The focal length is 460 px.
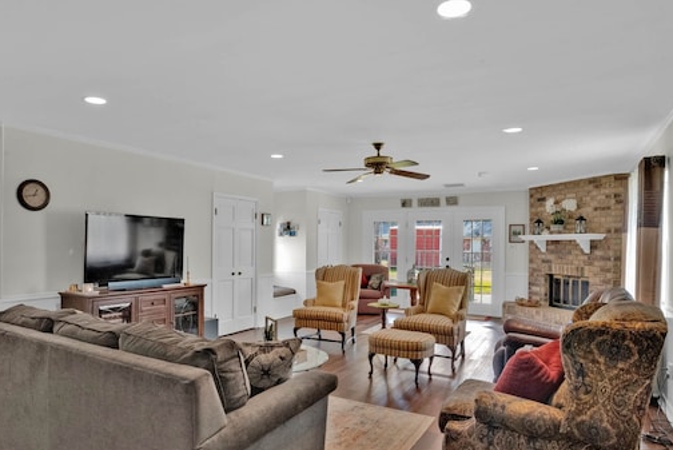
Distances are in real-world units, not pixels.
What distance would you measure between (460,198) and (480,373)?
4874 millimetres

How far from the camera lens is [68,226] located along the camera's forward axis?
445 cm

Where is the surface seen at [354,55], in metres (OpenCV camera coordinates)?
(0.10, -0.94, 2.59)

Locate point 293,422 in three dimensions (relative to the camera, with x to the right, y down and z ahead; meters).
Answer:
(-0.21, 0.95, 2.18)

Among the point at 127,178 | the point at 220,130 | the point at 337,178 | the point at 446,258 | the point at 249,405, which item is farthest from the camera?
the point at 446,258

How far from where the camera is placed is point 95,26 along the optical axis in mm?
2205

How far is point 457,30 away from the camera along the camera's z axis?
7.59 feet

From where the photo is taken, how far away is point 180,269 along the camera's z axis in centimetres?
540

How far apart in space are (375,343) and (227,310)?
109 inches

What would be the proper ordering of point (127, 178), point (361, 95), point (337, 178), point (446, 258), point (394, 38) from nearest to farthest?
point (394, 38)
point (361, 95)
point (127, 178)
point (337, 178)
point (446, 258)

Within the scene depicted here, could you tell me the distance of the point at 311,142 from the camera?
4.73 meters

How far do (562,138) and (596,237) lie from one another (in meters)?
2.80

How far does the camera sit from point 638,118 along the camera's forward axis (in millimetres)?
3861

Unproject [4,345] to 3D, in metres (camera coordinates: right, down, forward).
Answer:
(-1.81, 0.65, 2.40)

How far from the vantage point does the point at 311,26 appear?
2.24 metres

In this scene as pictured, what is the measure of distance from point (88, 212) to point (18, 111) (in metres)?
1.11

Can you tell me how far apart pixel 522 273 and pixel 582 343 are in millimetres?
6808

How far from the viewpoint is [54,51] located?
2494 mm

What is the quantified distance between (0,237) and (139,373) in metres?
3.05

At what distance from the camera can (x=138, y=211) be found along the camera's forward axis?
513 cm

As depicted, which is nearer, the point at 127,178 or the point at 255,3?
the point at 255,3

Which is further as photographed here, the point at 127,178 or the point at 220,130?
the point at 127,178

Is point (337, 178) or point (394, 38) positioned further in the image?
point (337, 178)
